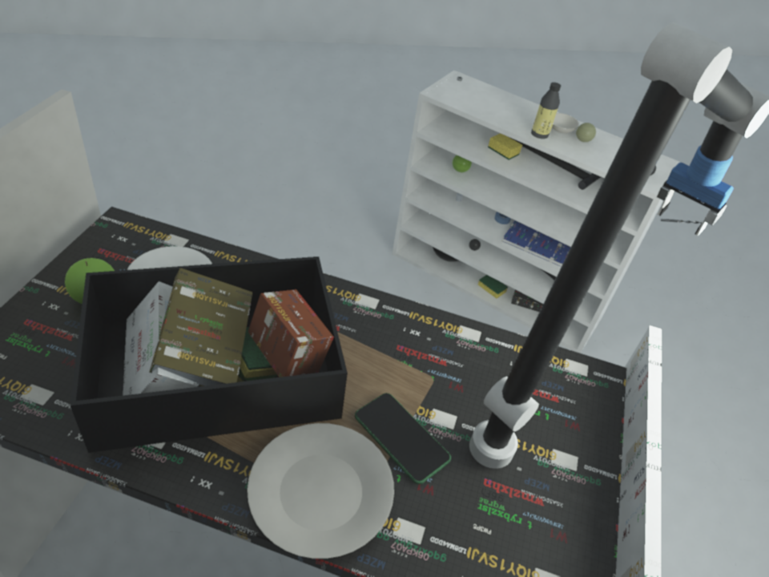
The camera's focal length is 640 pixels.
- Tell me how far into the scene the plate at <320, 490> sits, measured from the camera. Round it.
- About 94 cm
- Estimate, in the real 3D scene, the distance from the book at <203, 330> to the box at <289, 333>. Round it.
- About 14 cm
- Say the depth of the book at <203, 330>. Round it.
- About 97 cm
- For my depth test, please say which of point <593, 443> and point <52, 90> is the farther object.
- Point <52, 90>
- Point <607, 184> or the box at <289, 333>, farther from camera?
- The box at <289, 333>
